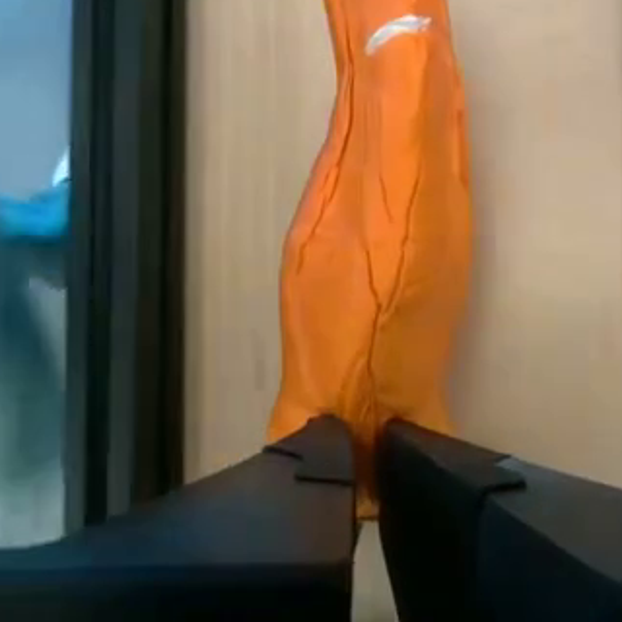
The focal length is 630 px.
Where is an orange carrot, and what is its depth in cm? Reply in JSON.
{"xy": [378, 259], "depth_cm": 10.6}
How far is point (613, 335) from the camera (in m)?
0.12
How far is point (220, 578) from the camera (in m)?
0.04
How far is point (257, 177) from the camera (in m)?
0.15
